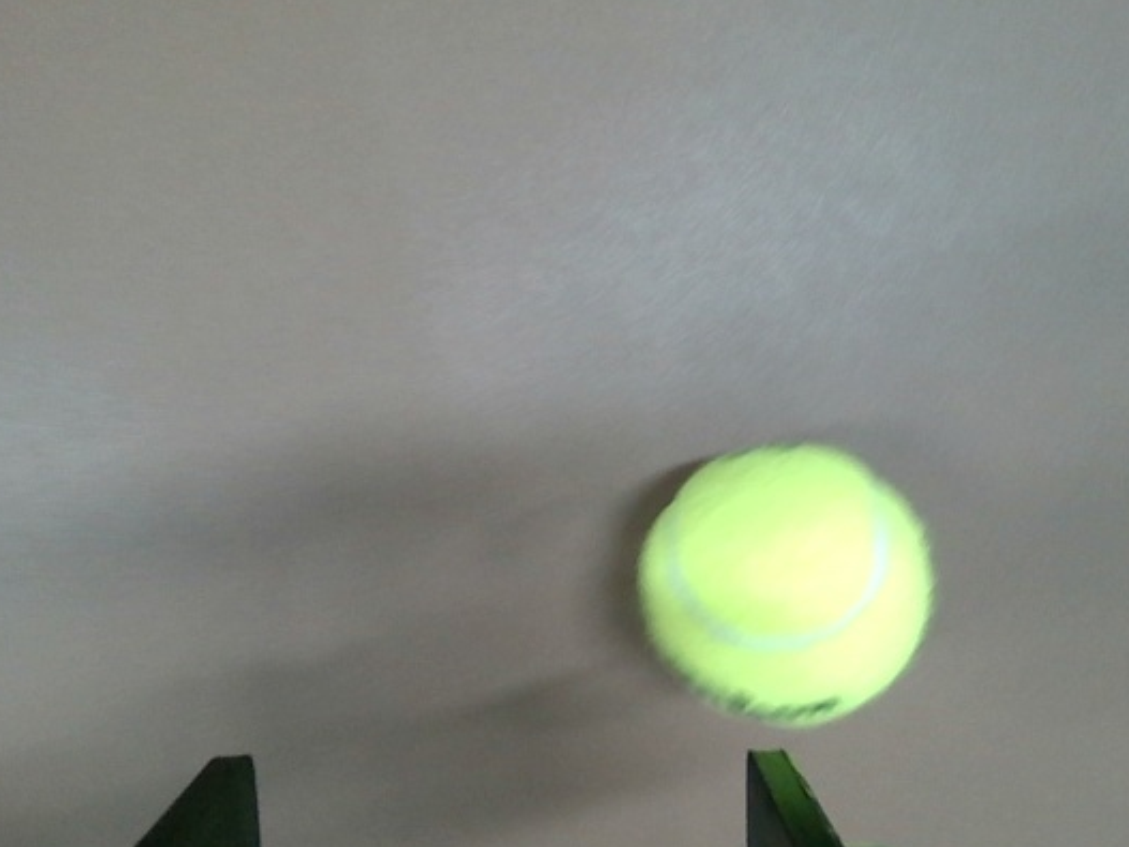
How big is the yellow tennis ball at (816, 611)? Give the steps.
Real size ≈ 6.4 cm
Opposite edges: (686, 481), (888, 683)
Apparent size = √((888 − 686)² + (683 − 481)²) = 286 px
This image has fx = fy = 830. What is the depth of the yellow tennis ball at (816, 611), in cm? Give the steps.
Distance = focal length × real size ÷ apparent size = 830 × 6.4 ÷ 286 = 18.6 cm
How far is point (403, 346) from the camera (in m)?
0.23
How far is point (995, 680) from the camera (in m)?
0.24
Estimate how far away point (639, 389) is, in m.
0.23
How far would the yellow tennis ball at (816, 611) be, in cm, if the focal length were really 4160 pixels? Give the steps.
Distance = focal length × real size ÷ apparent size = 4160 × 6.4 ÷ 286 = 93.1 cm
